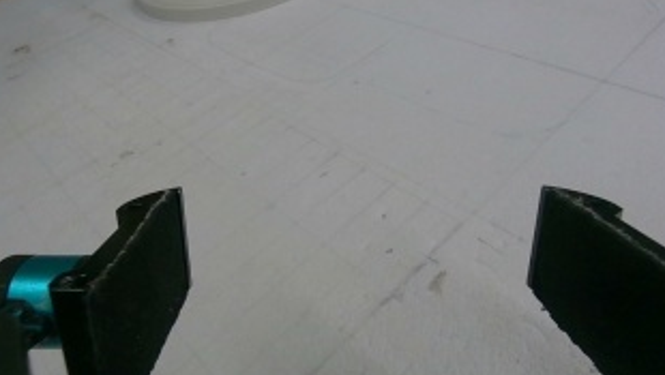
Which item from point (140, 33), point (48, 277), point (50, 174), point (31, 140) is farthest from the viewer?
point (140, 33)

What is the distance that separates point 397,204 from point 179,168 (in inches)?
4.96

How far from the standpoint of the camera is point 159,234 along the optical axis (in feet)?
0.28

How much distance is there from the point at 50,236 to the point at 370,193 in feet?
0.55

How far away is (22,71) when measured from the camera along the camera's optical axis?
0.38m

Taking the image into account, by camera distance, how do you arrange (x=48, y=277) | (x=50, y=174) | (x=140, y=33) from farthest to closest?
1. (x=140, y=33)
2. (x=50, y=174)
3. (x=48, y=277)

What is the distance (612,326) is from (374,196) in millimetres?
149

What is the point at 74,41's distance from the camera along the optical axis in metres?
0.41

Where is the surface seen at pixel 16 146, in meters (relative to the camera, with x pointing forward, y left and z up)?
(0.301, 0.212, 0.027)

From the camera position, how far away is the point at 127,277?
73 millimetres

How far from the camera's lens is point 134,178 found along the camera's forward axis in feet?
0.85

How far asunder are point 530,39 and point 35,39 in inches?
16.84

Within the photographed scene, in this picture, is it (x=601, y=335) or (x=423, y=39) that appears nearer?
(x=601, y=335)

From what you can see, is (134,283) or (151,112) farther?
(151,112)

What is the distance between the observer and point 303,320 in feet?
0.60

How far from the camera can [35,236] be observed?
9.32 inches

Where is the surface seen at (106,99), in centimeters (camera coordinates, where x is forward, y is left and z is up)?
(32.8, 16.3, 6.3)

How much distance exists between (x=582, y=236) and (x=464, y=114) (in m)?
0.18

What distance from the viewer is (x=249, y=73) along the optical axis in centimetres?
32.5

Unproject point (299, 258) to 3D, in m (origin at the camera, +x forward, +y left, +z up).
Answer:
(0.205, 0.015, -0.031)

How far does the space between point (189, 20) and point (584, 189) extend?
0.34 m

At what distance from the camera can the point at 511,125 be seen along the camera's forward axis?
249mm

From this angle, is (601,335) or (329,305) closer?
(601,335)
